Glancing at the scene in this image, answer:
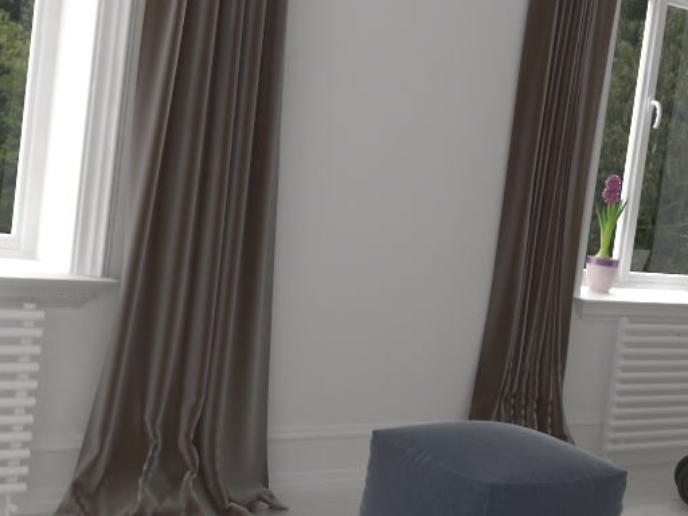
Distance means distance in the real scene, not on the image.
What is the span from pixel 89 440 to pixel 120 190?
71 centimetres

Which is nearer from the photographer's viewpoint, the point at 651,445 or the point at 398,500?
the point at 398,500

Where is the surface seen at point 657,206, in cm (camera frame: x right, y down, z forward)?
(139, -23, 521)

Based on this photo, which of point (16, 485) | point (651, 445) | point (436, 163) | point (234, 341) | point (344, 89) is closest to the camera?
point (16, 485)

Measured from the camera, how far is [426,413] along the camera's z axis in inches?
164

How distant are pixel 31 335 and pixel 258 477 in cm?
89

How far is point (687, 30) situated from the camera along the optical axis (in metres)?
5.15

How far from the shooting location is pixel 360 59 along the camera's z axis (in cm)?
381

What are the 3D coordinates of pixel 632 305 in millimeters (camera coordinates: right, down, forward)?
(1120, 185, 4592)

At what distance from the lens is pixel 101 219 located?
340cm

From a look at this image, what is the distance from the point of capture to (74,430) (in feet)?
11.3

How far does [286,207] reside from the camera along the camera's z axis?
3.74 meters

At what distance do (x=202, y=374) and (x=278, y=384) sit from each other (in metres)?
0.44

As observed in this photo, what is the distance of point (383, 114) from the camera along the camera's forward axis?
3890 millimetres

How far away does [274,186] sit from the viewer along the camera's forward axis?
11.9ft

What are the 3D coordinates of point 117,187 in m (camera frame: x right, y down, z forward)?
(-0.64, -0.20, 3.41)

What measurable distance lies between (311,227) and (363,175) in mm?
255

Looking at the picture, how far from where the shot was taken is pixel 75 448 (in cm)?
345

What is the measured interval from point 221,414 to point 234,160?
737 mm

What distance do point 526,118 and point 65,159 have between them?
1611 mm

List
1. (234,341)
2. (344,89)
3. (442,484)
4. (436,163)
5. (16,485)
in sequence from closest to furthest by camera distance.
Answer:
(442,484), (16,485), (234,341), (344,89), (436,163)

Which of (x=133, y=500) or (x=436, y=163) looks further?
(x=436, y=163)

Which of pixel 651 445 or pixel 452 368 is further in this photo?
pixel 651 445
